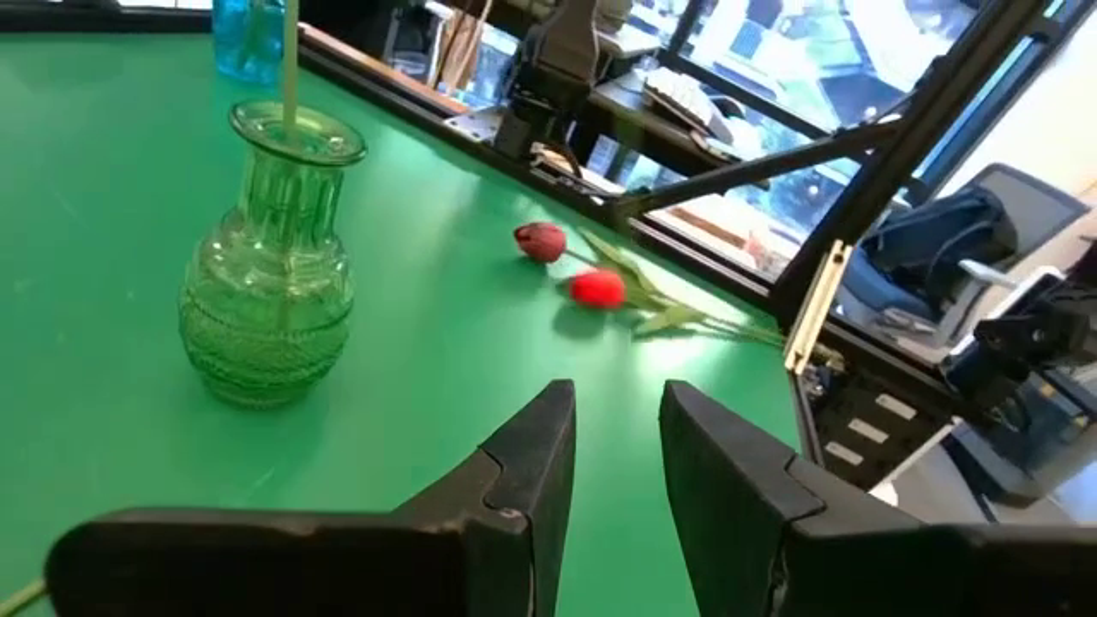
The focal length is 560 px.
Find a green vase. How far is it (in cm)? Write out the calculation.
Pixel: (268, 293)
Edges: (244, 404), (309, 110)
Size in the image = sqrt((309 - 244)^2 + (404 - 110)^2) = 301 px
Physical size ≈ 13.6 cm
Depth = focal length * physical size / size in the image = 560 * 13.6 / 301 = 25.3 cm
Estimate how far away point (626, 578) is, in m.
0.283
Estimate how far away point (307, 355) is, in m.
0.252
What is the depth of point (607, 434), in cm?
36.6
